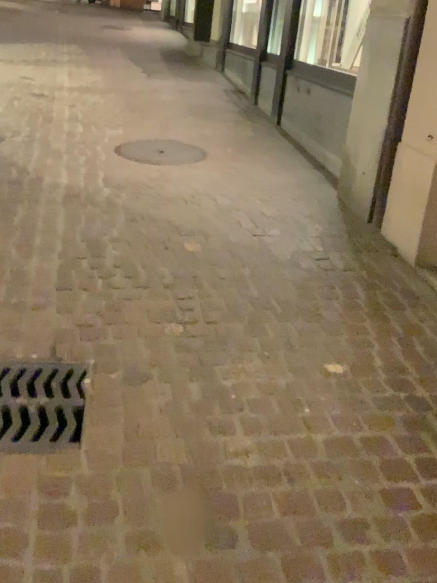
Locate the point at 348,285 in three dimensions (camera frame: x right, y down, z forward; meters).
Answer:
(0.61, -0.03, 3.19)

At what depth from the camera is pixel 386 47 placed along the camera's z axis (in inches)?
151

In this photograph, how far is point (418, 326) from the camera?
9.44ft

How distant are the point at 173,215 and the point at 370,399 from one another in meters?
1.87

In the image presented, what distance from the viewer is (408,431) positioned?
2193 mm

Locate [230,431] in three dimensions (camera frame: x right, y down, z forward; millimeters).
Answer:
(39, 436, 2140)

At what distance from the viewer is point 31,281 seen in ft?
9.74

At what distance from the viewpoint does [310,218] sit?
13.1 feet

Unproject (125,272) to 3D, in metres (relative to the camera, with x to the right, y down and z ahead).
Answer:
(-0.43, -0.09, 3.14)

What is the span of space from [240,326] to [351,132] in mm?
2009

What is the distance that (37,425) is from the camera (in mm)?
2112

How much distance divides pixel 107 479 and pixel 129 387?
475 mm

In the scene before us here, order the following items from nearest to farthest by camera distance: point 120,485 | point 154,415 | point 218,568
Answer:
point 218,568 → point 120,485 → point 154,415

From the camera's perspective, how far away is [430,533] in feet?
5.95

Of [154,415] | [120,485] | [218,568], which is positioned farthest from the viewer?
[154,415]

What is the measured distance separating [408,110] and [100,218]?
1.75 meters

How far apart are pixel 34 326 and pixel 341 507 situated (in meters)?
1.39

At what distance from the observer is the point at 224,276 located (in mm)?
3183

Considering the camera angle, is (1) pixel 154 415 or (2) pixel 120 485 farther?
(1) pixel 154 415

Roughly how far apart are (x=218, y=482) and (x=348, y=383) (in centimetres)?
72

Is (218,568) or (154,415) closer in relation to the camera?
(218,568)

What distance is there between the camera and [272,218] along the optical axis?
12.9 ft
